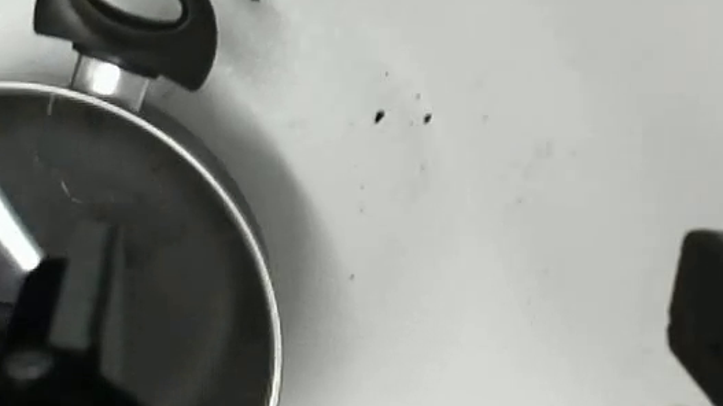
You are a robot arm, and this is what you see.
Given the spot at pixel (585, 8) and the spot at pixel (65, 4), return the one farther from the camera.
The spot at pixel (585, 8).
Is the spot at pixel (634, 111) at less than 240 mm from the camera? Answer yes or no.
No.
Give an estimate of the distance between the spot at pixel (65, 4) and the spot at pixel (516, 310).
Around 295 mm.
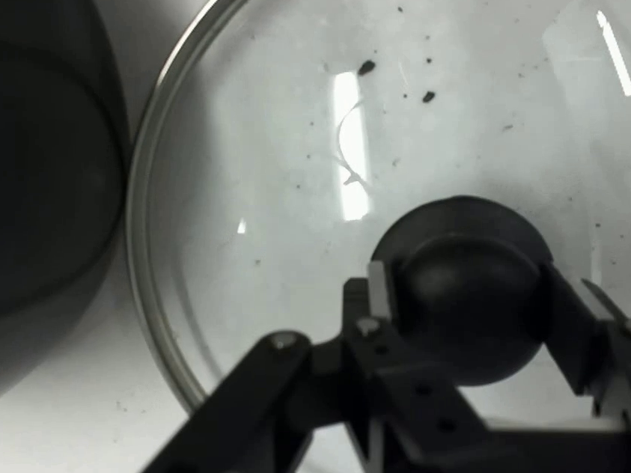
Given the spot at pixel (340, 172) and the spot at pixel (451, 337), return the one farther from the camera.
The spot at pixel (340, 172).
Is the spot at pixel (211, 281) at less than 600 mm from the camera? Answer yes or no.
Yes.
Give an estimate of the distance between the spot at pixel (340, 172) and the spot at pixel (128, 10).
Around 103 mm.
